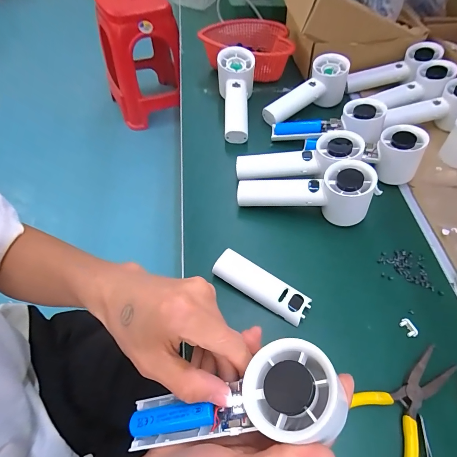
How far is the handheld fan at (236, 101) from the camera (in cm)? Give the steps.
Edge pixels: (236, 46), (236, 144)
Physical span: about 15.3 cm
Span in pixels = 144 - 46 = 98 px
Focal length: about 300 px
Depth = focal length * physical span / span in pixels = 300 * 15.3 / 98 = 46.8 cm
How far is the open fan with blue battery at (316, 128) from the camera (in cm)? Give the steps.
Edge pixels: (272, 125), (383, 129)
Physical span: about 16.2 cm
Span in pixels = sqrt((383 - 272)^2 + (129 - 125)^2) = 111 px
Depth = focal length * physical span / span in pixels = 300 * 16.2 / 111 = 43.8 cm
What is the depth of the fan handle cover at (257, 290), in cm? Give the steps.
Edge pixels: (216, 260), (305, 316)
Physical span: about 10.9 cm
Span in pixels = sqrt((305 - 216)^2 + (316 - 260)^2) = 105 px
Depth = focal length * physical span / span in pixels = 300 * 10.9 / 105 = 31.1 cm
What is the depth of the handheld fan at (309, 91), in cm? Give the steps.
Edge pixels: (270, 125), (343, 55)
Physical span: about 17.3 cm
Span in pixels = sqrt((343 - 270)^2 + (125 - 55)^2) = 101 px
Depth = focal length * physical span / span in pixels = 300 * 17.3 / 101 = 51.4 cm
